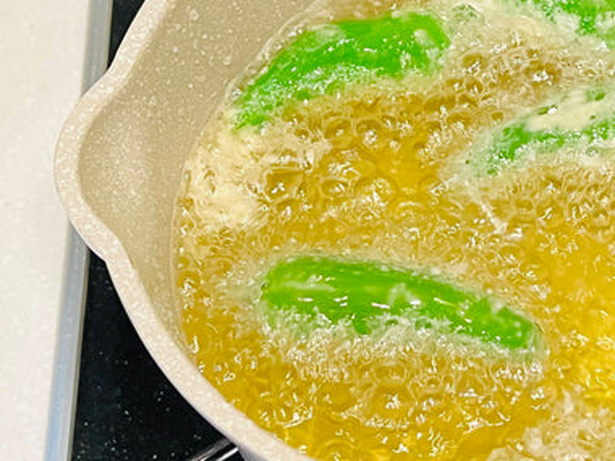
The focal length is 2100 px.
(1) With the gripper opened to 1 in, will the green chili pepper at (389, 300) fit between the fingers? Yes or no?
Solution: yes
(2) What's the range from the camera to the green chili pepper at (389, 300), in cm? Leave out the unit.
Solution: 49.0
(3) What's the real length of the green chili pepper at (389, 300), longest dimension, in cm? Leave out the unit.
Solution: 6.4
